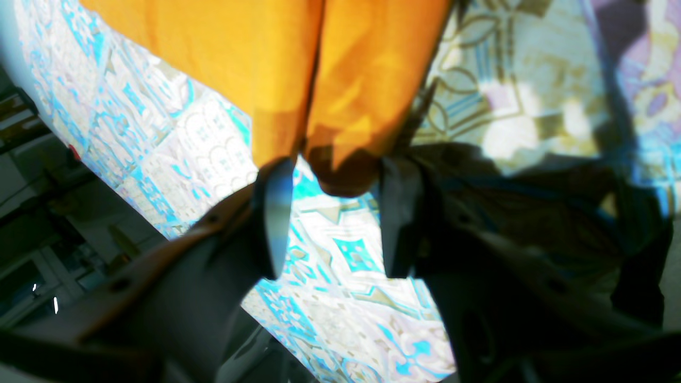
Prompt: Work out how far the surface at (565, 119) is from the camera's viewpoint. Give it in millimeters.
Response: I'd say 83 millimeters.

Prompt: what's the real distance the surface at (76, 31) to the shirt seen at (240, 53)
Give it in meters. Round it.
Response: I get 0.25 meters.

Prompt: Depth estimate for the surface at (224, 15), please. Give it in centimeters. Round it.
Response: Roughly 14 centimeters from the viewpoint.

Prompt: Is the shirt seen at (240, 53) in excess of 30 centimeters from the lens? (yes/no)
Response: no

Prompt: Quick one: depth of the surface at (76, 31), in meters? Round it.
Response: Its depth is about 0.27 meters.

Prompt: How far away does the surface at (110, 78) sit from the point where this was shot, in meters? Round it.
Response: About 0.28 meters.

